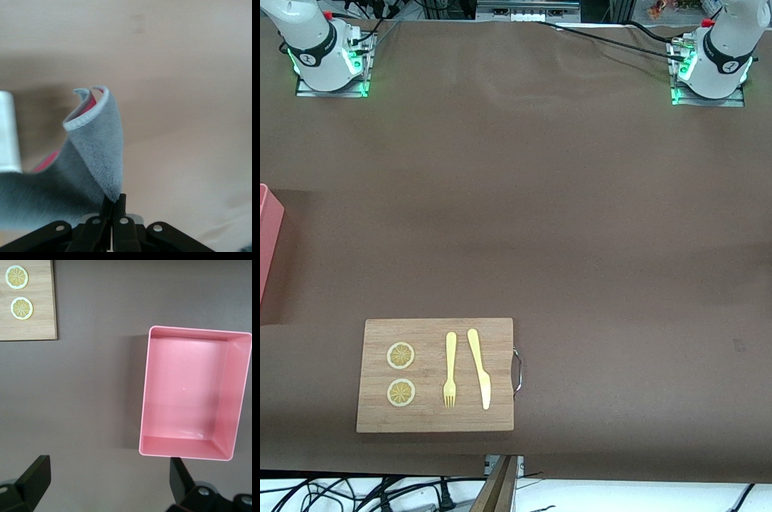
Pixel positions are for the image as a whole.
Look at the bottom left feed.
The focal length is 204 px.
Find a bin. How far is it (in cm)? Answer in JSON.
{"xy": [195, 393], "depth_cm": 59.5}
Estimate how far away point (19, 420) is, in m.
0.62
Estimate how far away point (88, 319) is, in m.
0.56
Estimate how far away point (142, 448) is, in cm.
54.3
